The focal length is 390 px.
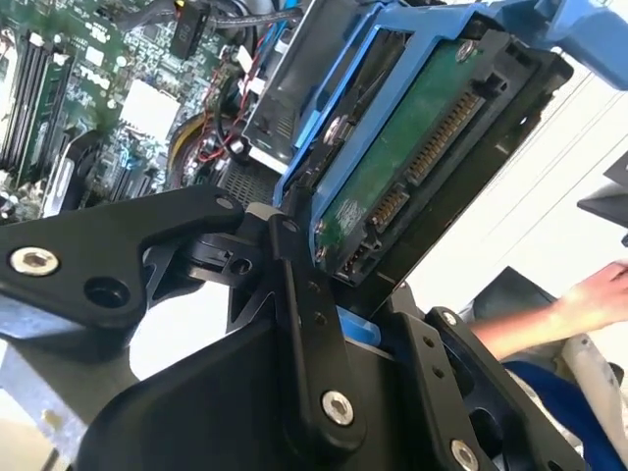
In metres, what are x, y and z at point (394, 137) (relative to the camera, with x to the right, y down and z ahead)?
(0.023, -0.027, 0.109)

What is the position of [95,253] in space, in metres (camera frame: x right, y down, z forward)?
(-0.041, 0.004, 0.073)

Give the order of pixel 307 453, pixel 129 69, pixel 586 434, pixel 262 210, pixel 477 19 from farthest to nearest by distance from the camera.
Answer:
pixel 586 434, pixel 129 69, pixel 262 210, pixel 477 19, pixel 307 453

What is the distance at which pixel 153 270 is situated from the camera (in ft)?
0.31

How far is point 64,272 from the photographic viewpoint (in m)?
0.07

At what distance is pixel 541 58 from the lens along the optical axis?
3.25 inches

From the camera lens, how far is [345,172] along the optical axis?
12.4cm

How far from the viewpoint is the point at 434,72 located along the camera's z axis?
0.10 meters

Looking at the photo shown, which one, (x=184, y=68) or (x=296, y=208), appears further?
(x=184, y=68)

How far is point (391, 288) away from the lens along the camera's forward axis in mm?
111

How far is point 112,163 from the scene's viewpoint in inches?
16.03

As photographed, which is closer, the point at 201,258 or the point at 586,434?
the point at 201,258

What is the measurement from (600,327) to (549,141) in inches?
18.95

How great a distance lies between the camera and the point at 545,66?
82 mm

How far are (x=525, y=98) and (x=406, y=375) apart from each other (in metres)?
0.07

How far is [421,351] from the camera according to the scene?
0.09m

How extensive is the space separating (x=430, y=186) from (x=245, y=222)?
0.05m

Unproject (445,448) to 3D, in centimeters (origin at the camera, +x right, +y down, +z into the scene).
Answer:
(2.4, 3.9, 6.9)

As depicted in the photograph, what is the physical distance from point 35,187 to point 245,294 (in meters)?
0.42

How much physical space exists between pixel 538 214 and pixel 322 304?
0.49 m

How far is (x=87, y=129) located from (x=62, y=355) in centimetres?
39.5

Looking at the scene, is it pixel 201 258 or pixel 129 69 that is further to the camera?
pixel 129 69

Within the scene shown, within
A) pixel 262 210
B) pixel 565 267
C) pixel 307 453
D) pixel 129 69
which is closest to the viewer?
pixel 307 453
